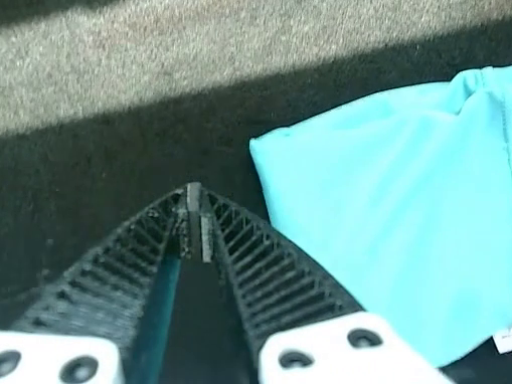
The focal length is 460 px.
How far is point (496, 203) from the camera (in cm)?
26.4
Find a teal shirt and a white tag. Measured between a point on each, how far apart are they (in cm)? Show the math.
Teal shirt: at (424, 192), depth ~ 25.8 cm
White tag: at (507, 341), depth ~ 27.0 cm
Gap across the image ~ 10.4 cm
Depth gap = 27.0 - 25.8 = 1.2 cm
Total distance = sqrt(gap across the image**2 + depth gap**2) = sqrt(10.4**2 + 1.2**2) = 10.5 cm
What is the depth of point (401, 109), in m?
0.258
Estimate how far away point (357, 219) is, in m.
0.253
